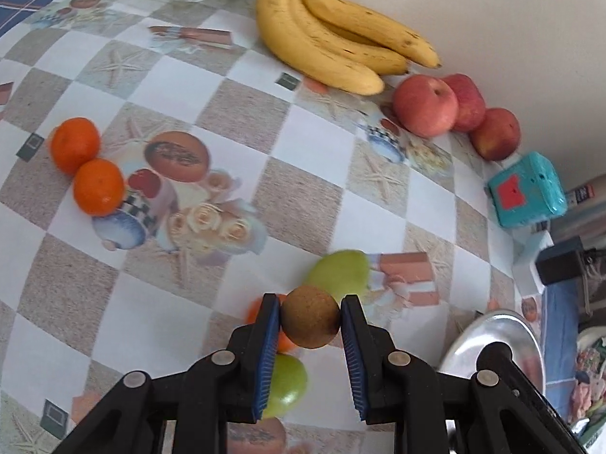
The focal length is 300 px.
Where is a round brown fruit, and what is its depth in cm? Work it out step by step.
Position in the image: (308, 310)
Opposite edges: (294, 343), (326, 291)
Apparent size = sqrt((326 - 294)^2 + (343 - 291)^2) = 61 px
Actual size: about 2.5 cm
Distance from the camera = focal length * actual size / apparent size = 300 * 2.5 / 61 = 12.3 cm
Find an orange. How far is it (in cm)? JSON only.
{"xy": [100, 186], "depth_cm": 14.2}
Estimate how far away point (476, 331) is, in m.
0.208
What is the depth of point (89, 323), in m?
0.138
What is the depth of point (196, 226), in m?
0.186
